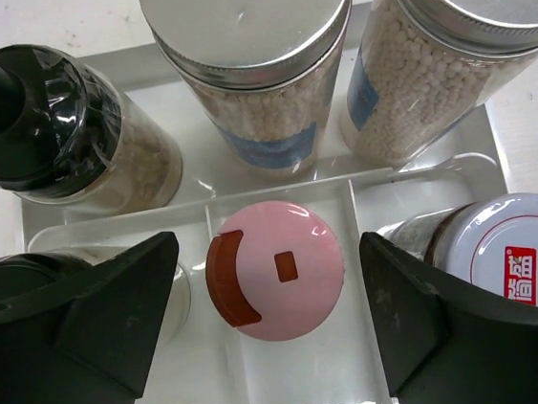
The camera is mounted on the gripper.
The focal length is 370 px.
the white tray seen at (x=214, y=375) side-to-side offset: Left: 1.3 in.
the red logo horizontal offset from tool tip: Right: 3.6 in.
